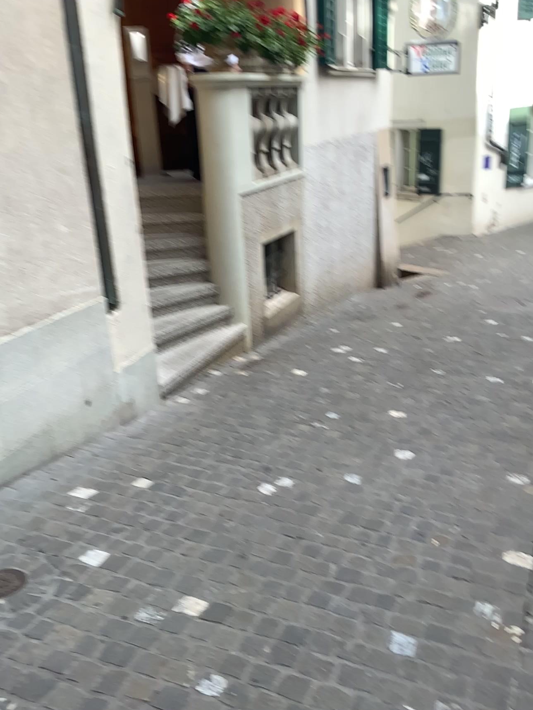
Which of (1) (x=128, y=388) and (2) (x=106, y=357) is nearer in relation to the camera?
(2) (x=106, y=357)

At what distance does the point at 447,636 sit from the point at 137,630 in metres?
1.06

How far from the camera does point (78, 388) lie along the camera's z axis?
3.84 metres

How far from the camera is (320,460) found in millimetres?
3619

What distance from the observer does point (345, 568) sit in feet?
8.68

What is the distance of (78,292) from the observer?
3770mm

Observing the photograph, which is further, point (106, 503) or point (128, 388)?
point (128, 388)

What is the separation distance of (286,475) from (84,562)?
3.84 ft

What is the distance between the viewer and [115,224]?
13.2 feet

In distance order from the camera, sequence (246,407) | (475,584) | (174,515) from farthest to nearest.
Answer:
(246,407)
(174,515)
(475,584)

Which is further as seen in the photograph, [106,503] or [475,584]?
[106,503]

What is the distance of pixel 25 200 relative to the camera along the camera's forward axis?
328cm

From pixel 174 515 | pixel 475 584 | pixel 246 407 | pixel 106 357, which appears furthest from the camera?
pixel 246 407

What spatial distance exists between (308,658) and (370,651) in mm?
211

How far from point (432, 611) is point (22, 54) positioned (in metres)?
3.08

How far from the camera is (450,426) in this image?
415 centimetres

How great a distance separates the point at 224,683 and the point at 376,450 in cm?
194

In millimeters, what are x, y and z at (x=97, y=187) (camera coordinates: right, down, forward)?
(-997, -988, 3853)

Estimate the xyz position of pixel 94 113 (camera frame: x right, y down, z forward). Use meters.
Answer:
(-0.98, -1.38, 3.72)

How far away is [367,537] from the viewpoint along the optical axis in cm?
287

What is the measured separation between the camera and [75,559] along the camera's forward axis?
2.63 meters

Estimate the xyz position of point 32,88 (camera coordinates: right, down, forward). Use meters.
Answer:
(-1.17, -1.33, 3.24)

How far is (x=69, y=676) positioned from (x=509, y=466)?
2.51 metres
